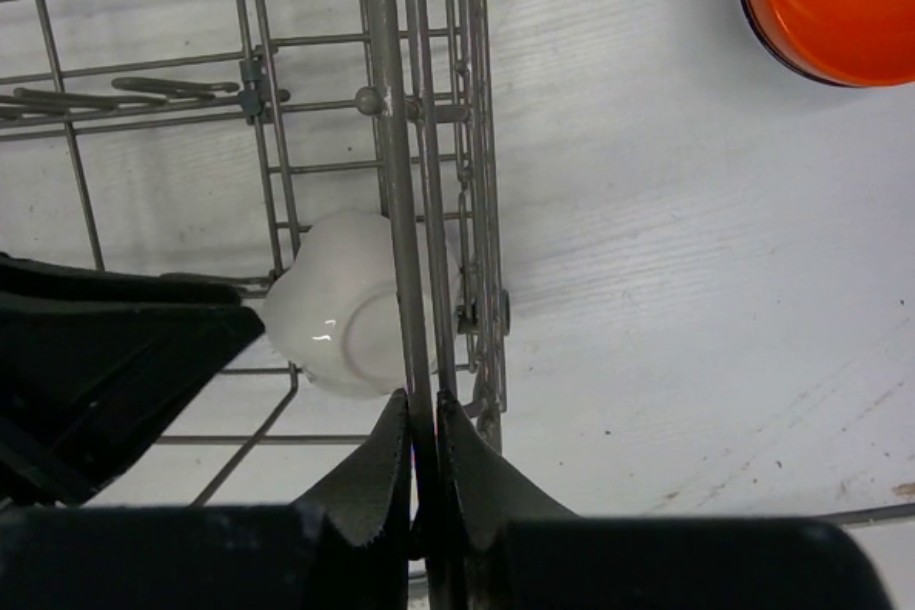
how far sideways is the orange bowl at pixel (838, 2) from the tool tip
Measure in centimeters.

17.1 centimeters to the right.

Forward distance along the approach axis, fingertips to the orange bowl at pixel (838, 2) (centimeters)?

About 18.1 centimeters.

